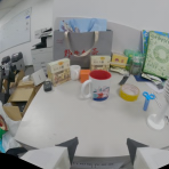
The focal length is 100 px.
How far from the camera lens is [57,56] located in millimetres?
561

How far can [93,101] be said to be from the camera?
37.3 cm

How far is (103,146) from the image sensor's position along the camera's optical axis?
0.713ft

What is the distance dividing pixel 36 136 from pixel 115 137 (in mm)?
236

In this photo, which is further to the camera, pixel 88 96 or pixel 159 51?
pixel 159 51

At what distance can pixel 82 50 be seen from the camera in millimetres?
499

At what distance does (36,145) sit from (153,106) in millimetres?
442

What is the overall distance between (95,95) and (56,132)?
0.188 m

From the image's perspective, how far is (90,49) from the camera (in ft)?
1.589

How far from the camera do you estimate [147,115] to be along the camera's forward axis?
0.948 ft

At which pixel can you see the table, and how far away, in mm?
[75, 126], 279 mm

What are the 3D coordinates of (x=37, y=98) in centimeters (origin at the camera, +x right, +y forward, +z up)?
(-20.6, 39.3, -5.6)

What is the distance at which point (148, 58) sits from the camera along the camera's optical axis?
0.496m

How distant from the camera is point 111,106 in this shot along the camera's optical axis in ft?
1.124

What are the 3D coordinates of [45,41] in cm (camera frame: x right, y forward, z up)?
(-89.2, 192.5, 94.6)

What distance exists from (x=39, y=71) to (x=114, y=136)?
149.5 cm

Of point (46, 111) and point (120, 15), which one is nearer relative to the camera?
point (46, 111)

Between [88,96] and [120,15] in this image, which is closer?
[88,96]
